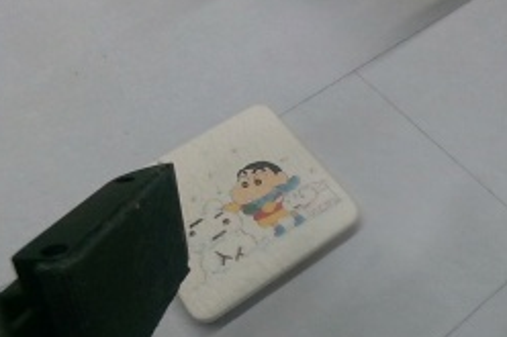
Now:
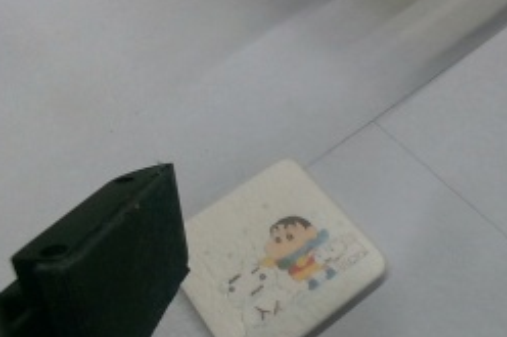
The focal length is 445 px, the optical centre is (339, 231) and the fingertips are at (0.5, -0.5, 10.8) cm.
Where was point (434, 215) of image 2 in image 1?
[413, 166]
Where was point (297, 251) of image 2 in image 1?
[265, 197]
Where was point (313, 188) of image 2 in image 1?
[286, 135]
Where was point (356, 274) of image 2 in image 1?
[326, 222]
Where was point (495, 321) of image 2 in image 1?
[473, 276]
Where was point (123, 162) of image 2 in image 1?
[86, 105]
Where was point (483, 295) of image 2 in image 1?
[461, 248]
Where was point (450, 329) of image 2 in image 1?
[424, 282]
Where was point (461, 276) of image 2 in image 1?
[438, 229]
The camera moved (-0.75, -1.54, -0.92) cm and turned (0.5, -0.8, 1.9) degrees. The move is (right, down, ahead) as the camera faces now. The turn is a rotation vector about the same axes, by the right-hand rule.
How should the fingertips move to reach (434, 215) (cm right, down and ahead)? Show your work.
Match in image 1: (413, 166)
Lens distortion: small
With the camera's turn undone = (413, 166) rotated by (-0.5, 0.8, -1.9) degrees = (417, 167)
Disparity in y = 167 - 215 = -48 px
Pixels from centre = 167 - 231 = -64 px
Depth = (focal length · move down - pixels from centre · move ahead) / disparity = (445 · (-1.54) - (-64) · (-0.92)) / (-48) = (-685.3 - 58.88) / (-48) = -744.18 / (-48) = 15.5 cm
Right of the camera = (x - centre x) · depth / focal length = (434 - 339) · 15.5 / 445 = 3.3 cm
Down from the camera = (y - centre y) · depth / focal length = (215 - 231) · 15.5 / 445 = -0.6 cm
Offset = (right, down, depth) - fingertips = (3.3, -0.6, 15.5) - (0.5, -0.5, 10.8) = (2.8, -0.1, 4.7) cm
If I closed now, would that point be between the fingertips? no
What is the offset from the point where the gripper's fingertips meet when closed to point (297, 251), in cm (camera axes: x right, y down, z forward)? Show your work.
Match in image 1: (265, 197)
Lens distortion: small
With the camera's turn undone = (265, 197) rotated by (-0.5, 0.8, -1.9) degrees = (270, 203)
Disparity in y = 203 - 251 = -48 px
Pixels from centre = 203 - 231 = -28 px
Depth = (focal length · move down - pixels from centre · move ahead) / disparity = (445 · (-1.54) - (-28) · (-0.92)) / (-48) = (-685.3 - 25.76) / (-48) = -711.06 / (-48) = 14.8 cm
Right of the camera = (x - centre x) · depth / focal length = (297 - 339) · 14.8 / 445 = -1.4 cm
Down from the camera = (y - centre y) · depth / focal length = (251 - 231) · 14.8 / 445 = 0.7 cm
Offset = (right, down, depth) - fingertips = (-1.4, 0.7, 14.8) - (0.5, -0.5, 10.8) = (-1.9, 1.2, 4.0) cm
If I closed now, would that point be between the fingertips? no
